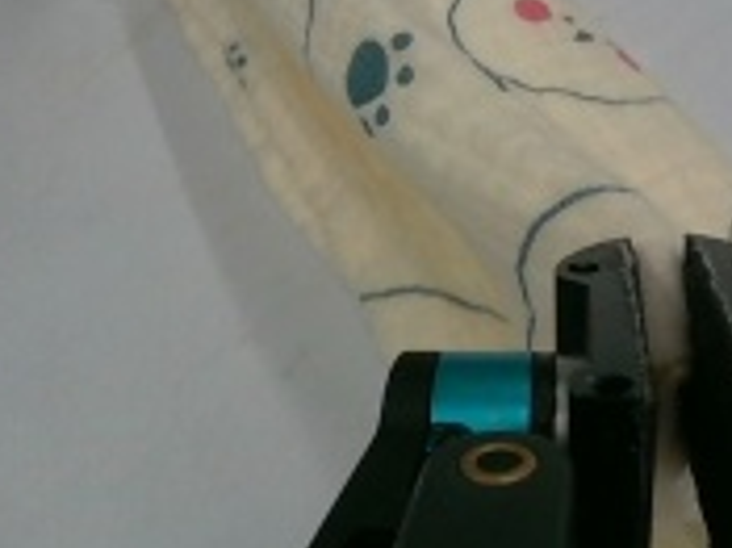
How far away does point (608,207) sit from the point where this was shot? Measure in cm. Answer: 12 centimeters
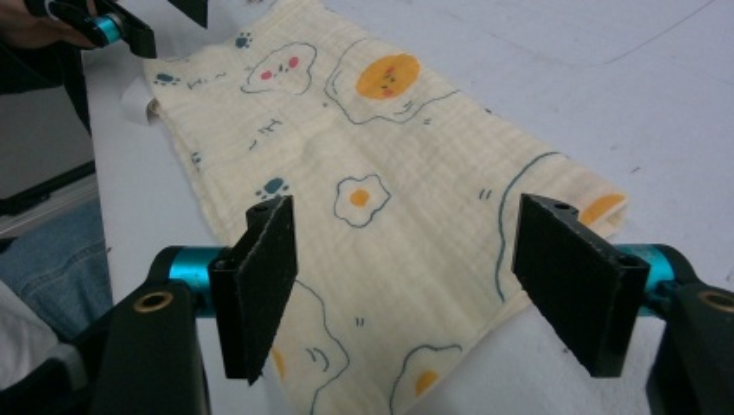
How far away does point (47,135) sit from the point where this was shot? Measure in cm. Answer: 151 centimeters
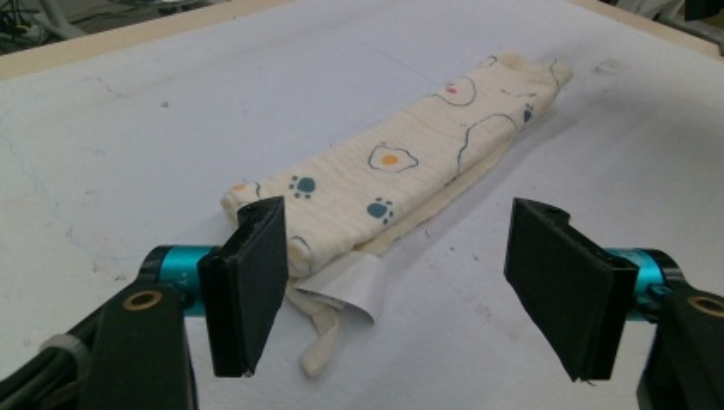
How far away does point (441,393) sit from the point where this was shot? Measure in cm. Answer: 16 centimeters
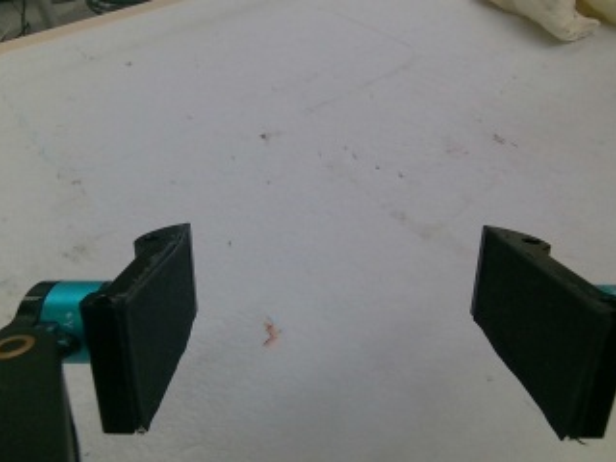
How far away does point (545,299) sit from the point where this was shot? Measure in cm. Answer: 8 centimeters
